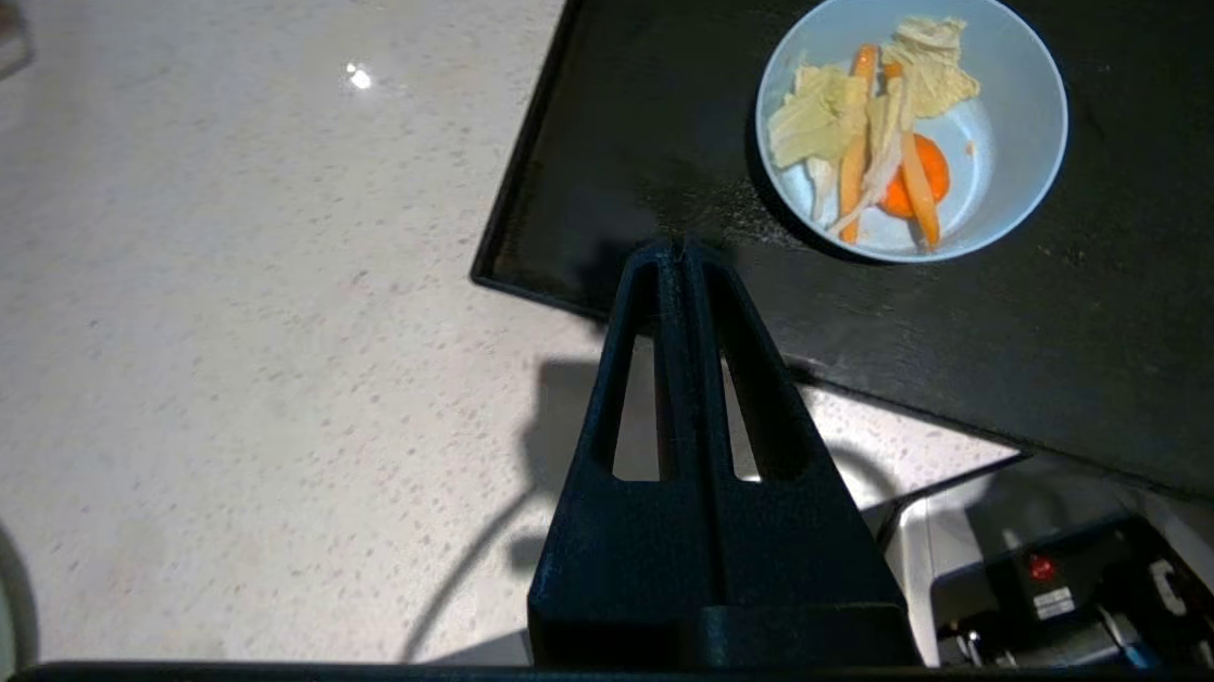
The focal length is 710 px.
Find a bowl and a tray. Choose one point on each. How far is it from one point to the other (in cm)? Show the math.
Bowl: at (1010, 124), depth ~ 30.3 cm
Tray: at (1097, 343), depth ~ 32.5 cm
Offset across the image ~ 11.0 cm
Depth offset = 32.5 - 30.3 = 2.2 cm
Distance = sqrt(offset across the image**2 + depth offset**2) = sqrt(11.0**2 + 2.2**2) = 11.2 cm
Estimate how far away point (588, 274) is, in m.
0.361
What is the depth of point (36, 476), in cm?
38.9
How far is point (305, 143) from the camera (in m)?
0.399
